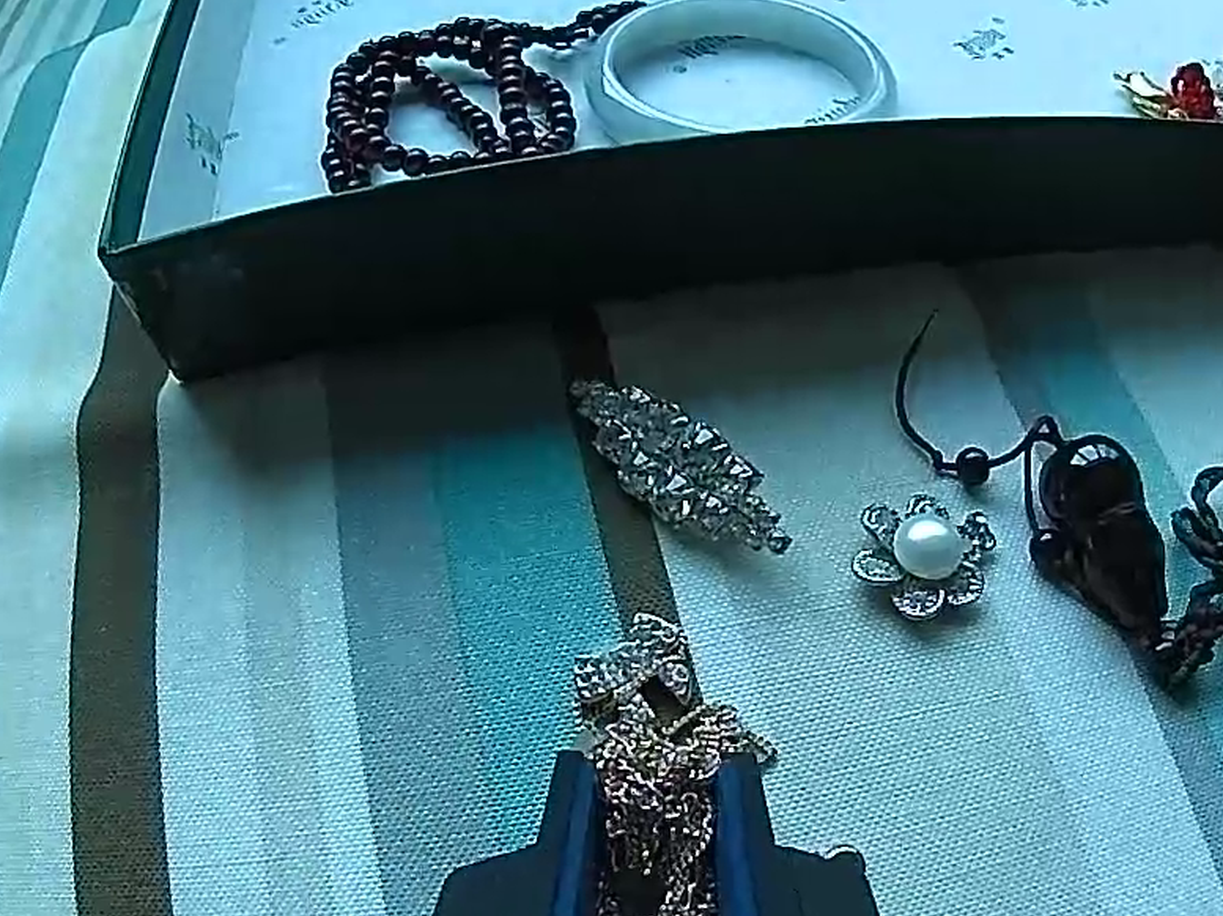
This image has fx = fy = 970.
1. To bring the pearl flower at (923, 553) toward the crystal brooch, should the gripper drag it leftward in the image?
yes
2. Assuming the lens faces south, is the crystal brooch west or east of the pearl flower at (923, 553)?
east
